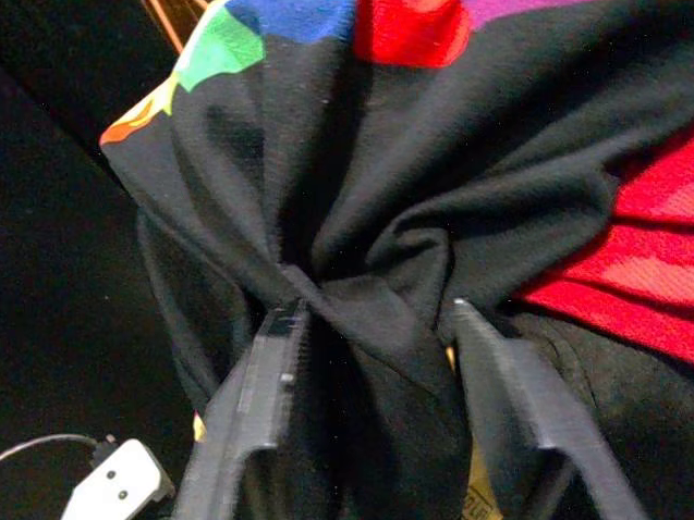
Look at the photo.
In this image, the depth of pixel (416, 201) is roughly 10.2cm.
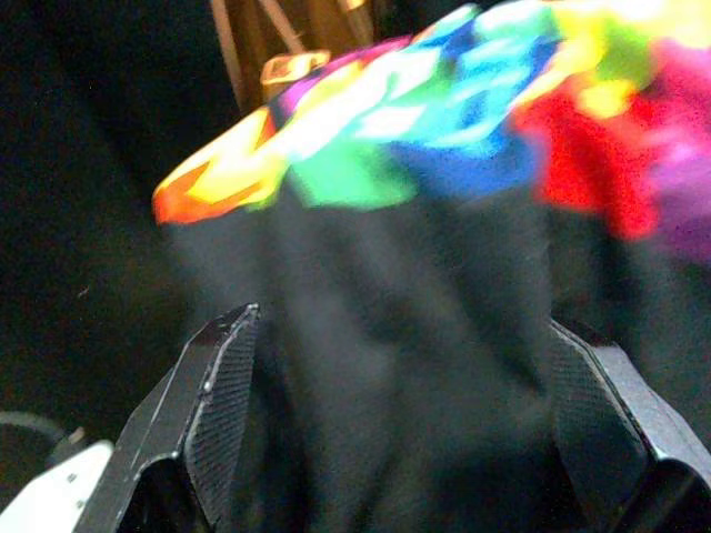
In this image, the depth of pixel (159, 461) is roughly 6.5cm.
